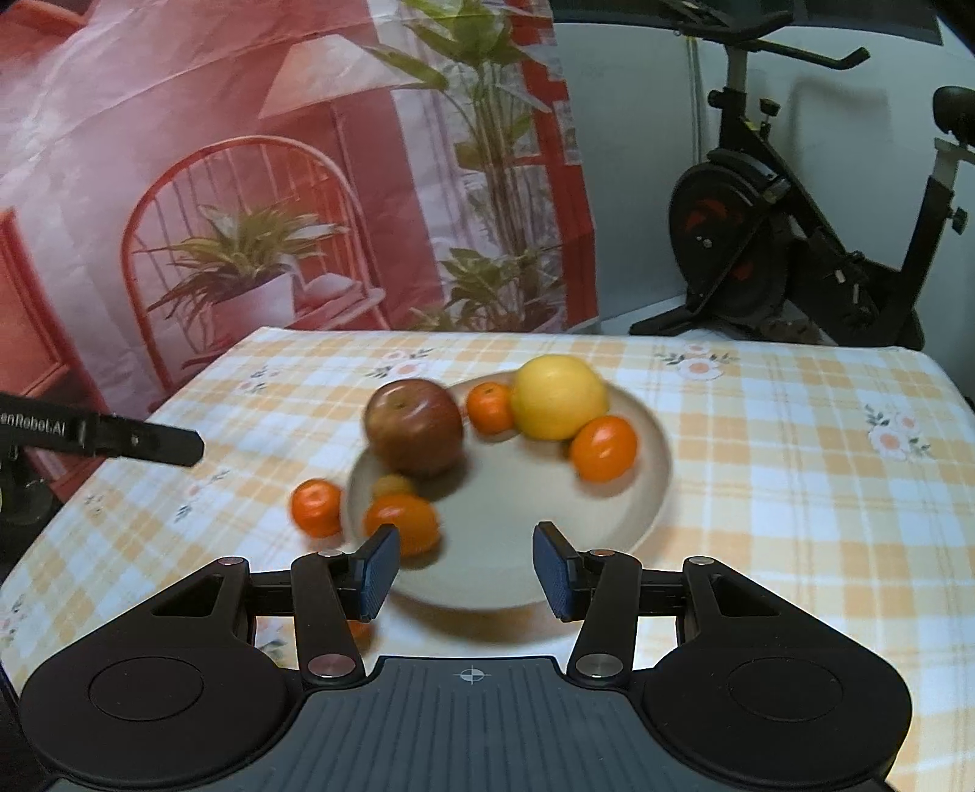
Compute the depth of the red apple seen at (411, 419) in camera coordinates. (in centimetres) about 26.6 cm
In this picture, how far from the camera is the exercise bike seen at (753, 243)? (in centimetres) about 93.6 cm
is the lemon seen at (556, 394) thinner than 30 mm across no
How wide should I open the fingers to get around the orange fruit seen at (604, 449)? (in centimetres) about 4.0 cm
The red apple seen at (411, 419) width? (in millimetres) about 60 mm
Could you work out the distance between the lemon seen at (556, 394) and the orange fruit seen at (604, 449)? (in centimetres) about 4.4 cm
